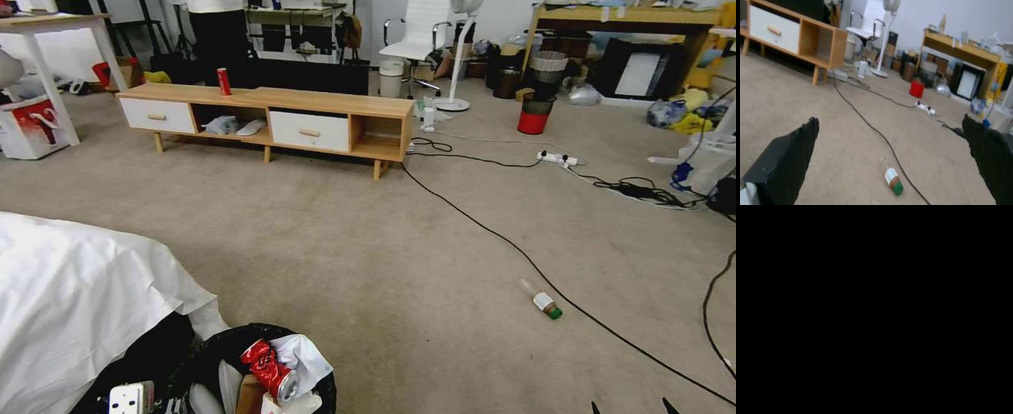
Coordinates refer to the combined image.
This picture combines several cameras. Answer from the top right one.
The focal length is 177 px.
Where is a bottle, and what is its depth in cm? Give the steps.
Location: (893, 180)
Endpoints: (881, 158), (900, 194)
Apparent size = sqrt((900 - 881)^2 + (194 - 158)^2) = 41 px
Actual size ≈ 16.2 cm
Distance from the camera = focal length * actual size / apparent size = 177 * 16.2 / 41 = 69.9 cm
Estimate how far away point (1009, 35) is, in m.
3.72
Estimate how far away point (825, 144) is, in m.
0.83
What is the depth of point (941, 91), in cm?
304.2
